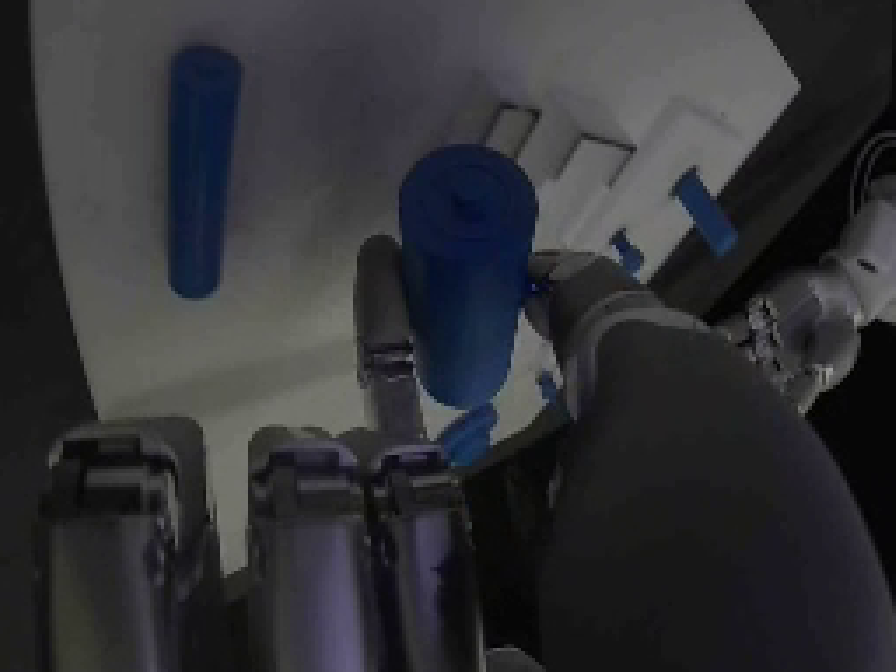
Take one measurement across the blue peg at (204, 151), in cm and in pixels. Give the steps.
Physical span: about 4.7 cm
Opposite edges: (204, 43), (204, 295)
Apparent span = 295 - 43 = 252 px
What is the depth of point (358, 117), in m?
0.11
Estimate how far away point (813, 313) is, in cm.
36.3
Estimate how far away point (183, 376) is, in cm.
13.5
